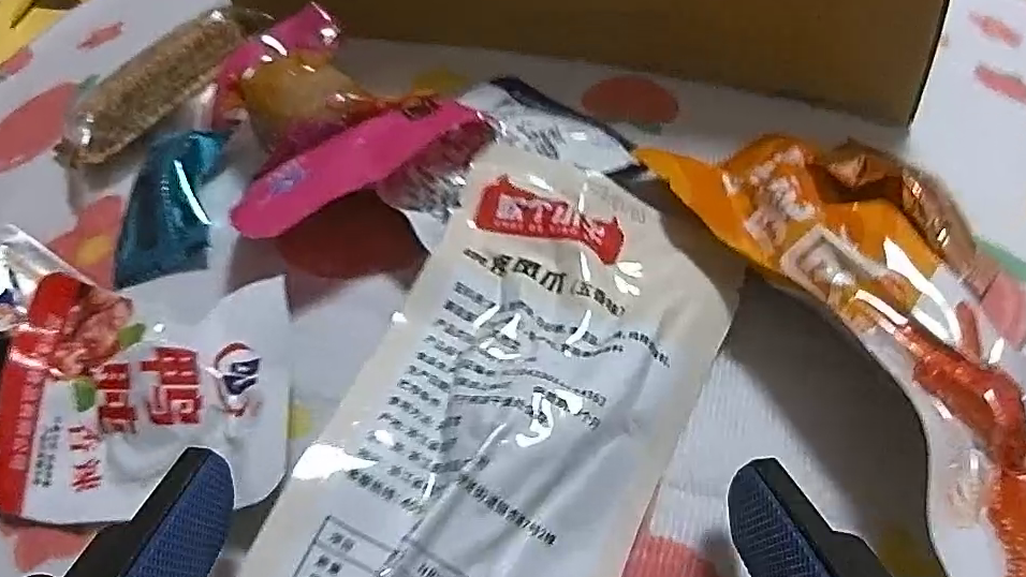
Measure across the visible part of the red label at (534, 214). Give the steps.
True size ~ 3.7 cm
Opposite edges: (480, 200), (623, 239)
Size in the image = sqrt((623 - 480)**2 + (239 - 200)**2) = 148 px
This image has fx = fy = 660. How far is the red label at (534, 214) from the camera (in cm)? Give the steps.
Distance = focal length * true size / size in the image = 660 * 3.7 / 148 = 16.5 cm
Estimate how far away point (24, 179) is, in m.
0.24
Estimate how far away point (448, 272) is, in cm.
15.3
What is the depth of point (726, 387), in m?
0.14
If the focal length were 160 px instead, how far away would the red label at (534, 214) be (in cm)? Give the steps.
Distance = focal length * true size / size in the image = 160 * 3.7 / 148 = 4.0 cm
